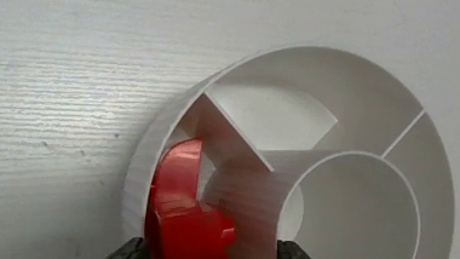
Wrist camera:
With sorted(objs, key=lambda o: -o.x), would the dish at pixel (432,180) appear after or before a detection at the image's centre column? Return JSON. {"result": "before"}
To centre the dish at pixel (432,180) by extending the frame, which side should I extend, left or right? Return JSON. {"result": "right"}
